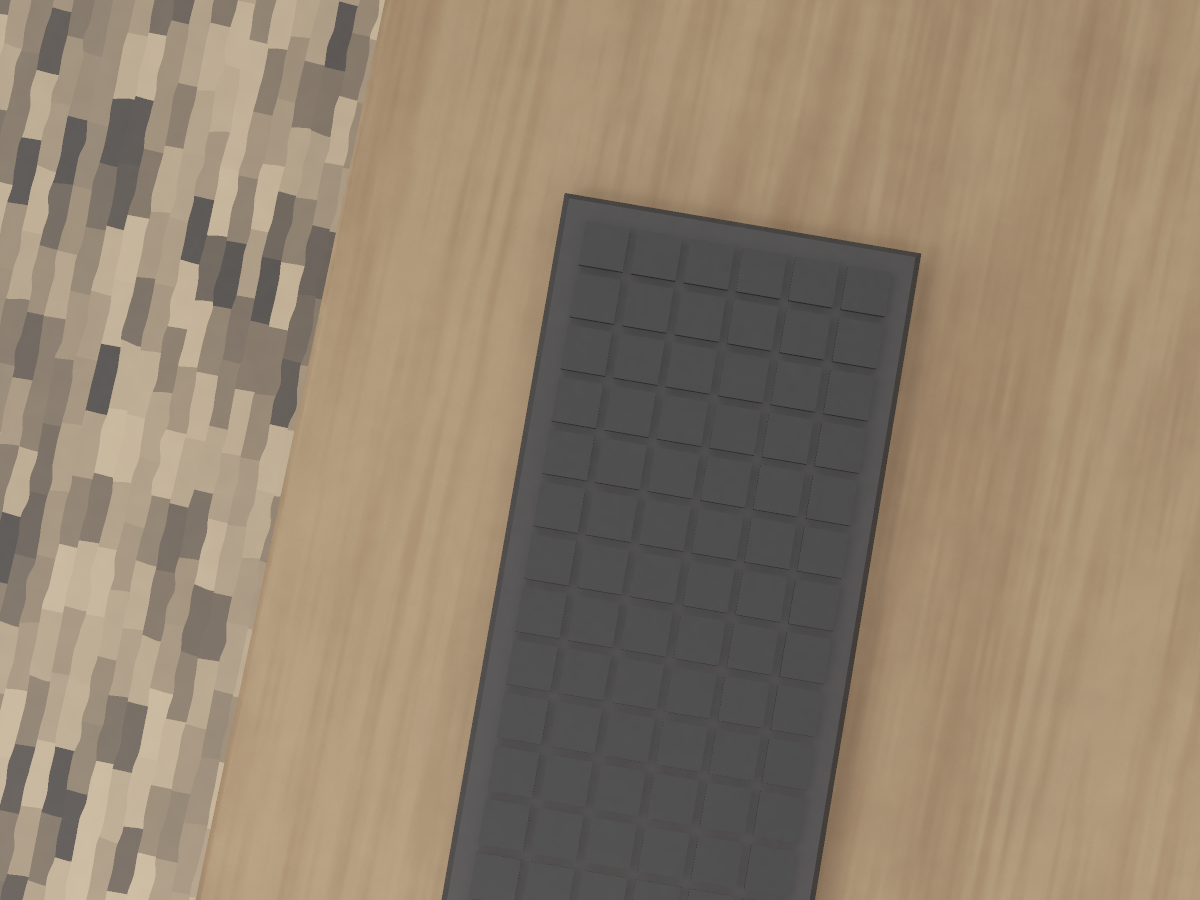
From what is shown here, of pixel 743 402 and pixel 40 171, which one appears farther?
pixel 40 171

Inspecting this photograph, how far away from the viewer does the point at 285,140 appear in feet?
7.51

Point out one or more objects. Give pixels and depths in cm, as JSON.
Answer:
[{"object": "keyboard", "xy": [682, 562], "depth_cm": 133.5}]

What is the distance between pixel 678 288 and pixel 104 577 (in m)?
0.98

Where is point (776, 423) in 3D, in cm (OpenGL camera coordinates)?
(6.3, 0.9, -133.7)

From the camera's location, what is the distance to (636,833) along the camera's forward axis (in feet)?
4.35

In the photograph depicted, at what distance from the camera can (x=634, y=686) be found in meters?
1.33

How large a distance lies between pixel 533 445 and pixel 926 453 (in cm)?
14.2

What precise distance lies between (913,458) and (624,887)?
18.6 centimetres

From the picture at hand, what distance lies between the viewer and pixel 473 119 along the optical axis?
1364 millimetres

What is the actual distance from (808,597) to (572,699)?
3.59 inches

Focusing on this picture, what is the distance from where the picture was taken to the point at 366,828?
4.394ft

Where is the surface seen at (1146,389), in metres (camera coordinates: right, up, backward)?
(0.197, 0.022, -1.355)

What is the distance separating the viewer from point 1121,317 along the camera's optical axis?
135.8 centimetres

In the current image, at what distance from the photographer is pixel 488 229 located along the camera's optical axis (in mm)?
1360

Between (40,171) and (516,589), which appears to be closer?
(516,589)

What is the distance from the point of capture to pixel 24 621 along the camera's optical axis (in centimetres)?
226.0
